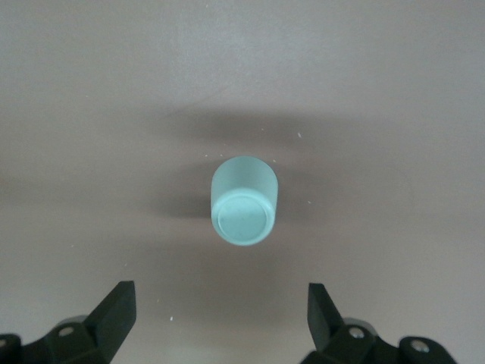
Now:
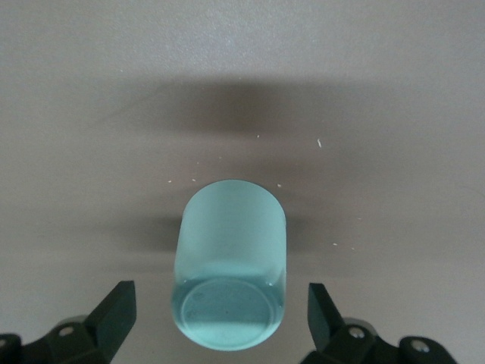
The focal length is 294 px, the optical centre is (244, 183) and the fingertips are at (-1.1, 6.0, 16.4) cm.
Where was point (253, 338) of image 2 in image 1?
[256, 235]
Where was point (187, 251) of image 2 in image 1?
[218, 189]
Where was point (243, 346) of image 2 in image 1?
[250, 241]
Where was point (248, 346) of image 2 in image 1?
[253, 242]
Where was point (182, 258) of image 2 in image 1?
[215, 193]
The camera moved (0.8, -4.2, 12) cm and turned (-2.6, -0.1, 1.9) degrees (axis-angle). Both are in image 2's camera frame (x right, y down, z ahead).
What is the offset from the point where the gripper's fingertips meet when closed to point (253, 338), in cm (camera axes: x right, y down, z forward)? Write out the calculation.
In image 1: (256, 235)
Lens distortion: small
With the camera's turn undone = (256, 235) rotated by (2.6, 0.1, -1.9) degrees = (258, 221)
Parallax in y = 221 - 338 = -117 px
Pixels from centre = 221 - 183 = 38 px
Depth = (focal length × move down - pixels from centre × move ahead) / parallax = (294 × (-4.2) - 38 × 12) / (-117) = (-1234.8 - 456) / (-117) = -1690.8 / (-117) = 14.5 cm
Right of the camera = (x - centre x) × depth / focal length = (253 - 244) × 14.5 / 294 = 0.4 cm
Down from the camera = (y - centre y) × depth / focal length = (338 - 183) × 14.5 / 294 = 7.6 cm
From the fingertips = (right, down, depth) - fingertips = (0.4, 7.6, 14.5) - (-1.1, 6.0, 16.4) = (1.5, 1.6, -1.9) cm
Would the fingertips close on that exact spot? maybe
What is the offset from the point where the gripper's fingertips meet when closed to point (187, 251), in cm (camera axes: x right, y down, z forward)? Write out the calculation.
In image 1: (218, 189)
Lens distortion: small
With the camera's turn undone = (218, 189) rotated by (2.6, 0.1, -1.9) degrees = (219, 177)
Parallax in y = 177 - 251 = -74 px
Pixels from centre = 177 - 183 = -6 px
Depth = (focal length × move down - pixels from centre × move ahead) / parallax = (294 × (-4.2) - (-6) × 12) / (-74) = (-1234.8 - (-72)) / (-74) = -1162.8 / (-74) = 15.7 cm
Right of the camera = (x - centre x) × depth / focal length = (187 - 244) × 15.7 / 294 = -3.0 cm
Down from the camera = (y - centre y) × depth / focal length = (251 - 183) × 15.7 / 294 = 3.6 cm
From the fingertips = (right, down, depth) - fingertips = (-3.0, 3.6, 15.7) - (-1.1, 6.0, 16.4) = (-1.9, -2.4, -0.7) cm
Would the fingertips close on that exact spot? no
